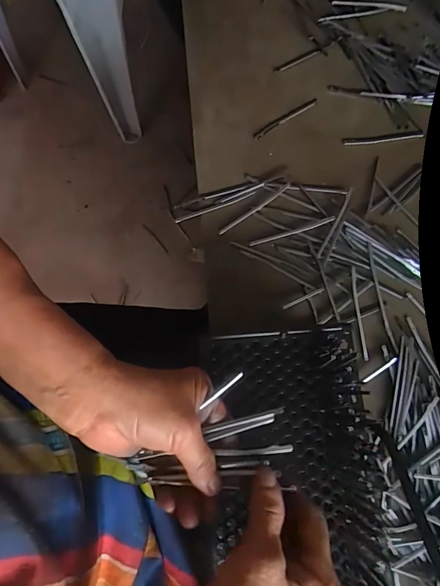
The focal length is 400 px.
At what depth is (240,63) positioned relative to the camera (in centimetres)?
55.1

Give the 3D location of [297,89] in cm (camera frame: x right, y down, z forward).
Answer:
(10.5, -27.5, 54.4)

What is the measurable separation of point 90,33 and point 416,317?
0.78 meters

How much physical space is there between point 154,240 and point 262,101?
1.871 ft

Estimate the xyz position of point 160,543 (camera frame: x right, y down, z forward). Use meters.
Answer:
(-0.058, 0.246, 0.394)

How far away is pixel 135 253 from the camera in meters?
1.04

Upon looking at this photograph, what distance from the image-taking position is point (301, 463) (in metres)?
0.34

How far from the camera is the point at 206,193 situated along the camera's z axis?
0.50 metres

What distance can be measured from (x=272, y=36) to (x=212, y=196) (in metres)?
0.26

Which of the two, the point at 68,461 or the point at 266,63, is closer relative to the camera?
the point at 68,461

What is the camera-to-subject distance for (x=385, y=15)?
58.4 centimetres

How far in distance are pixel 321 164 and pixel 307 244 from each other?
0.11m

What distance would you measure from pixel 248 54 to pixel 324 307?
366 mm

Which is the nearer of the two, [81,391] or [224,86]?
[81,391]

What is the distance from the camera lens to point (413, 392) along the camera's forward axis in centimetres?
43.2

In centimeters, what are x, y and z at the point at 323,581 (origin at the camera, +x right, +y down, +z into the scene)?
(6.4, 18.0, 25.0)

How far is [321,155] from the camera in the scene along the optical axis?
0.52 m

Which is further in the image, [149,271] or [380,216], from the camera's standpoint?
[149,271]

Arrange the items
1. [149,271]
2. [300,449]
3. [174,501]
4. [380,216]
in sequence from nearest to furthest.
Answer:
1. [174,501]
2. [300,449]
3. [380,216]
4. [149,271]

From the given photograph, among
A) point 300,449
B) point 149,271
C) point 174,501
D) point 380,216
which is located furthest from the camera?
point 149,271

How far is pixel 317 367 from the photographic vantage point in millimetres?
360

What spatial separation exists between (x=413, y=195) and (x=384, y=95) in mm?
152

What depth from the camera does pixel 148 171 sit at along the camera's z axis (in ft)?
3.47
